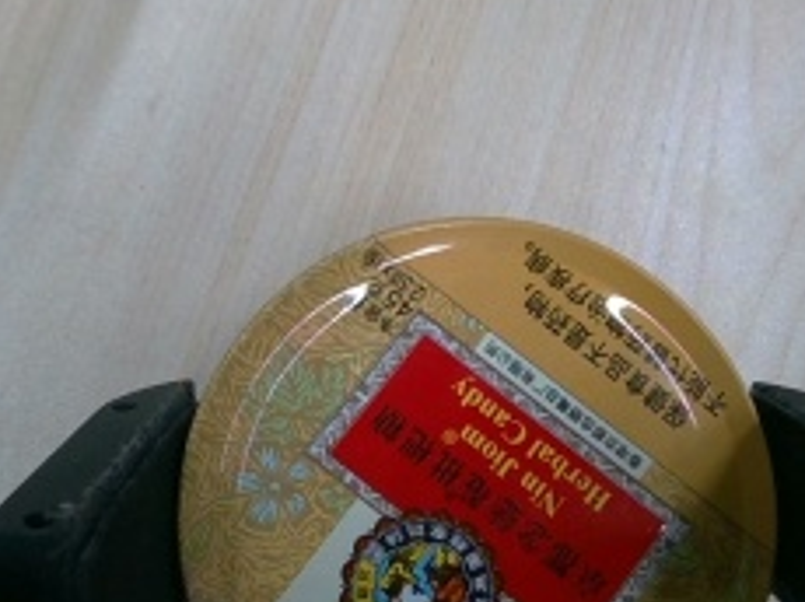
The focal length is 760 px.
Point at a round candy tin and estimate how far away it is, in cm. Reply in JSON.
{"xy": [477, 484], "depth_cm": 8.3}
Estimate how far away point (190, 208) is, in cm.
12.2
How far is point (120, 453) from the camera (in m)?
0.078
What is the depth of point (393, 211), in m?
0.125
